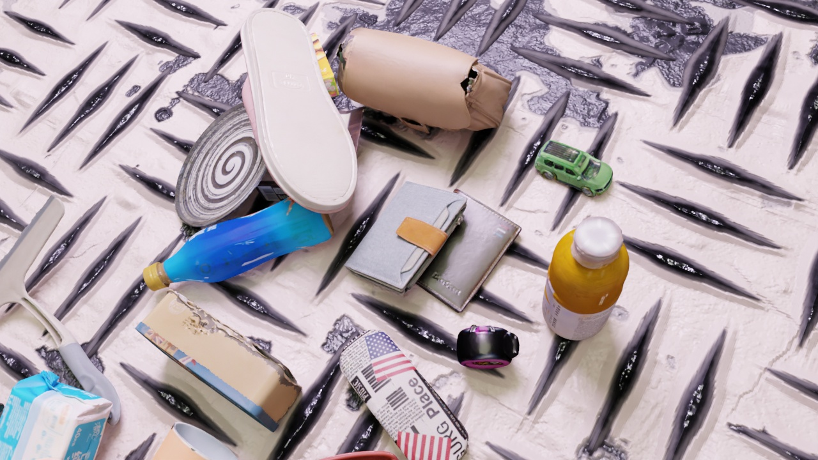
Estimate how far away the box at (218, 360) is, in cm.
60.8
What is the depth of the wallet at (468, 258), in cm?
66.8
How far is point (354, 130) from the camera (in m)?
0.703
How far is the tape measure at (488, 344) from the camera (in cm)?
59.5
